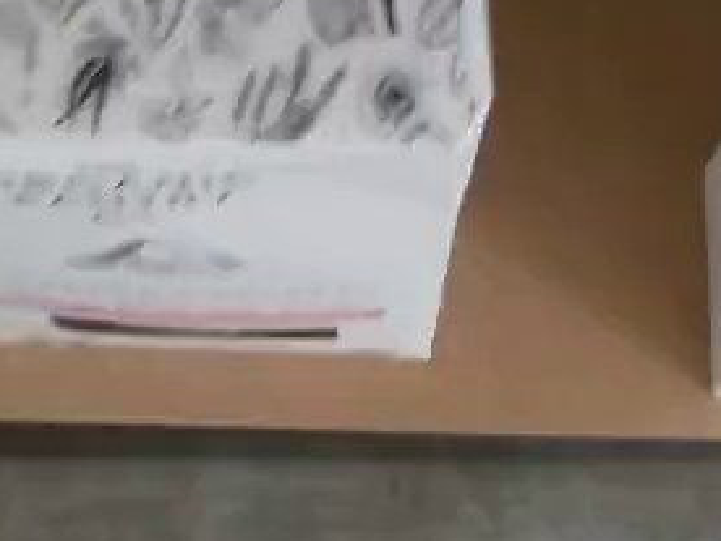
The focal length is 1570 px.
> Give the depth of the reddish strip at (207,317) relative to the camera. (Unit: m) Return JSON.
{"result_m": 0.372}
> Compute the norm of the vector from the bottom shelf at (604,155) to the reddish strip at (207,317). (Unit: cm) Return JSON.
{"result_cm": 13.6}
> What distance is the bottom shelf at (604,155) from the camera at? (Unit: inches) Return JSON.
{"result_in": 17.6}
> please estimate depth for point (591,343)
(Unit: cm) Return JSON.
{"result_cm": 43.3}
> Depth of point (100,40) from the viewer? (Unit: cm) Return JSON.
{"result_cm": 25.9}
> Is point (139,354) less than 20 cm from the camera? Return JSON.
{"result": false}
